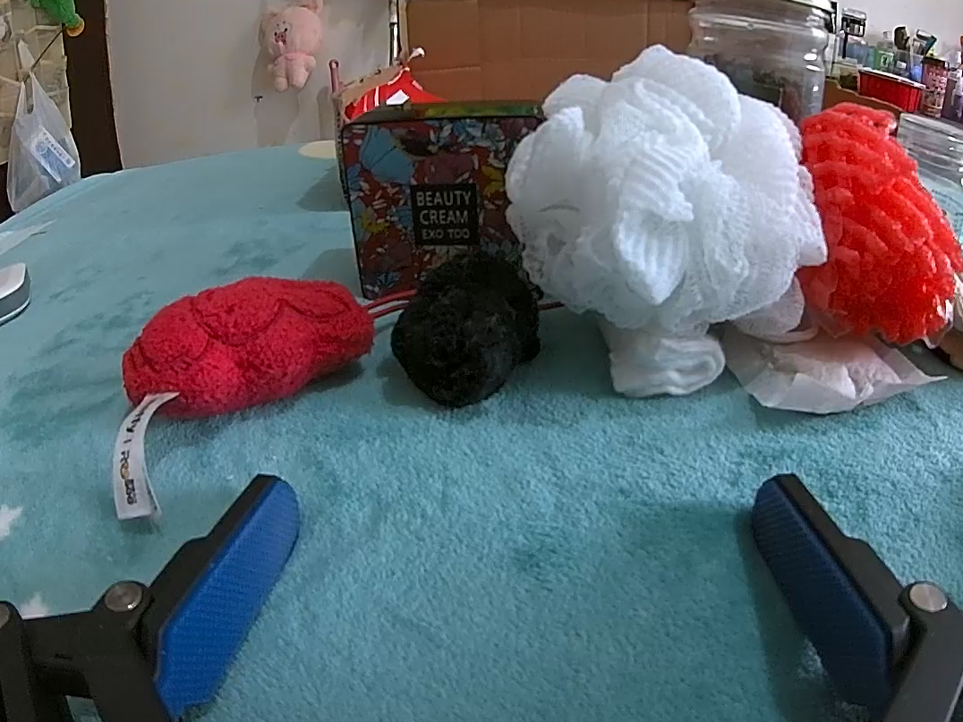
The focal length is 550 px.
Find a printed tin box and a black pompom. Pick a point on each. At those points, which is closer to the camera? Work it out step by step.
Printed tin box: pixel (435, 192), depth ≈ 17.9 cm
Black pompom: pixel (466, 335), depth ≈ 13.7 cm
Compare the depths: 13.7 < 17.9
Closer to the camera: black pompom
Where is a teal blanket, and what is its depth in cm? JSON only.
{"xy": [524, 555], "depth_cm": 10.2}
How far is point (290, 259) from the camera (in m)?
0.236
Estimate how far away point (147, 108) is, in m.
1.277
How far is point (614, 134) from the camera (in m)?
0.126
